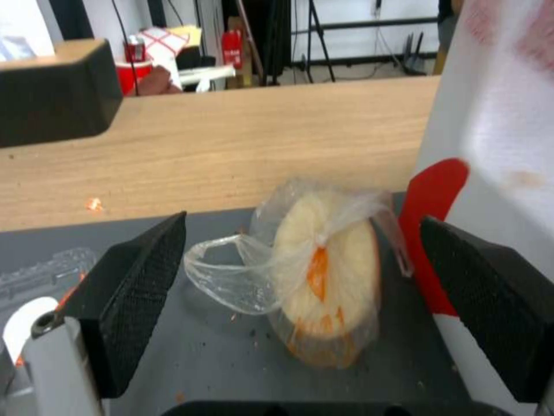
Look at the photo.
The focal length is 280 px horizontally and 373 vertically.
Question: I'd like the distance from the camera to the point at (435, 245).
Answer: Roughly 11.0 cm

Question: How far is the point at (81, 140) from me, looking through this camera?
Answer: Roughly 39.4 cm

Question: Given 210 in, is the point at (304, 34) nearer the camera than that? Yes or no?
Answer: Yes

